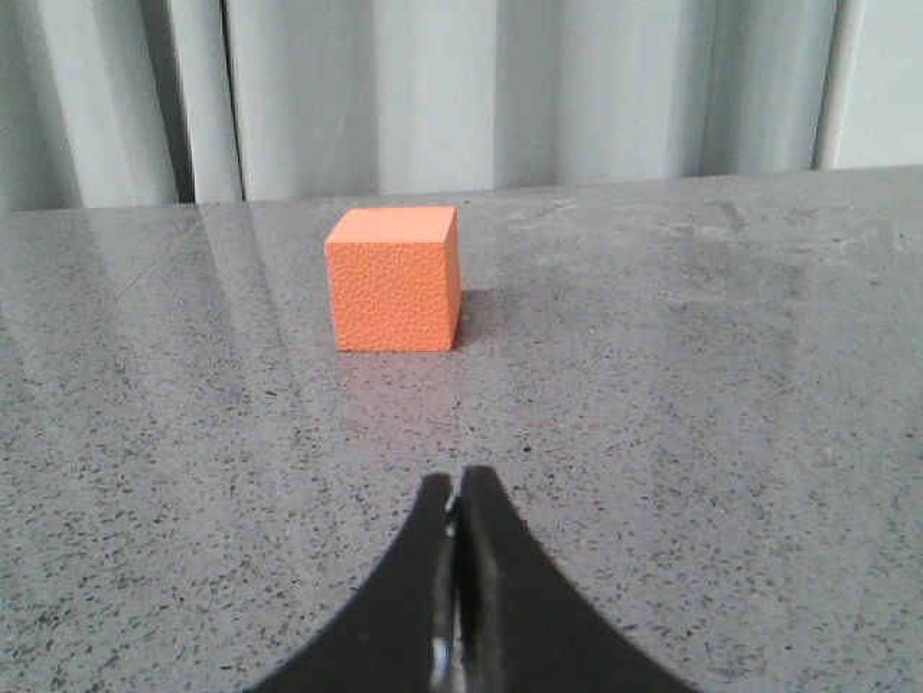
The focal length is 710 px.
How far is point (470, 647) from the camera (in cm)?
9.6
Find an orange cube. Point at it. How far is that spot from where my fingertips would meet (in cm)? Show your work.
Where the fingertips would meet: pixel (474, 524), depth ≈ 11.7 cm
Orange cube: pixel (392, 256), depth ≈ 34.3 cm
Forward = object depth − fingertip depth = 34.3 − 11.7 = 22.6 cm
Right of the fingertips ≈ -3.4 cm
Down from the fingertips ≈ -6.7 cm
Total distance = √(forward² + right² + down²) = √(22.6² + (-3.4)² + (-6.7)²) = 23.8 cm
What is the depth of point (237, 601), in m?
0.219
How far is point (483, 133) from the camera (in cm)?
64.8
